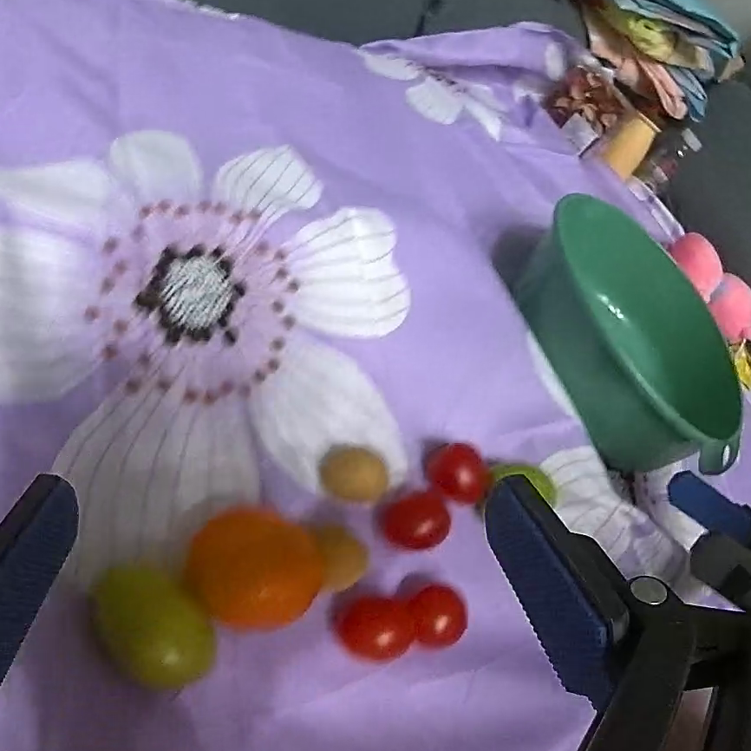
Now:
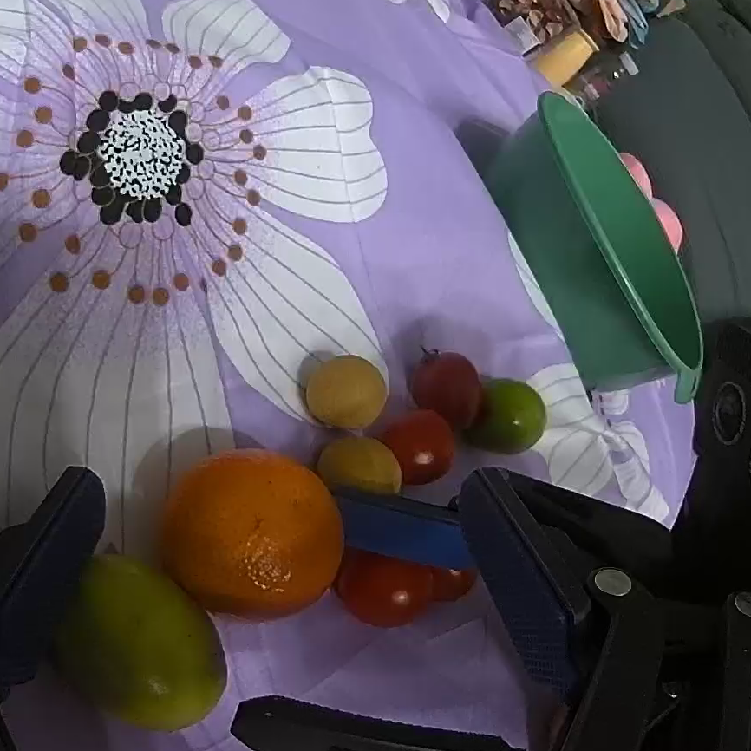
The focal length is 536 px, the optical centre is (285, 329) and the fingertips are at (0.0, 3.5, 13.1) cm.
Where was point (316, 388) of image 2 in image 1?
[333, 472]
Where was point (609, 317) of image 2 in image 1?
[630, 400]
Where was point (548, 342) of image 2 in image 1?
[563, 428]
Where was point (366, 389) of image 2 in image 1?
[369, 471]
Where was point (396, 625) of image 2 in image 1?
[384, 662]
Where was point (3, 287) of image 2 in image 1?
[92, 388]
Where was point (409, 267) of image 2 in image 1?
[427, 371]
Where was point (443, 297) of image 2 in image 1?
[458, 395]
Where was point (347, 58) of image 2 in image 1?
[382, 191]
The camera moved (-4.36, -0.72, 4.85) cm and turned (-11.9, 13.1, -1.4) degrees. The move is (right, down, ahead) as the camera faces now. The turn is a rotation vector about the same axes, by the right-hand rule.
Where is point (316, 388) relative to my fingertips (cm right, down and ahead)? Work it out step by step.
Same point in image 1: (333, 472)
Lens distortion: small
Without the rotation = (333, 472) rotated by (11.9, -13.1, 1.4) degrees = (208, 357)
Disparity in x = 208 - 316 = -108 px
Pixels from centre = 208 - 285 = -77 px
Depth = (focal length * move right - pixels from centre * move ahead) / disparity = (536 * (-4.36) - (-77) * 4.85) / (-108) = (-2336.96 - (-373.45)) / (-108) = -1963.51 / (-108) = 18.2 cm
Right of the camera = (x - centre x) * depth / focal length = (316 - 285) * 18.2 / 536 = 1.1 cm
Down from the camera = (y - centre y) * depth / focal length = (388 - 329) * 18.2 / 536 = 2.0 cm
From the fingertips = (right, down, depth) - fingertips = (1.1, 2.0, 18.2) - (0.0, 3.5, 13.1) = (1.1, -1.5, 5.1) cm
Between the fingers? no
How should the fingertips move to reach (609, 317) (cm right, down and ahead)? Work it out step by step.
Same point in image 1: (630, 400)
Lens distortion: large, but it mostly cancels out here
Without the rotation = (630, 400) rotated by (11.9, -13.1, 1.4) degrees = (474, 292)
Disparity in x = 474 - 609 = -135 px
Pixels from centre = 474 - 285 = 189 px
Depth = (focal length * move right - pixels from centre * move ahead) / disparity = (536 * (-4.36) - 189 * 4.85) / (-135) = (-2336.96 - 916.65) / (-135) = -3253.61 / (-135) = 24.1 cm
Right of the camera ~ 16.8 cm
Down from the camera ~ -0.6 cm
From the fingertips = (right, down, depth) - fingertips = (16.8, -0.6, 24.1) - (0.0, 3.5, 13.1) = (16.8, -4.1, 11.0) cm
Between the fingers? no
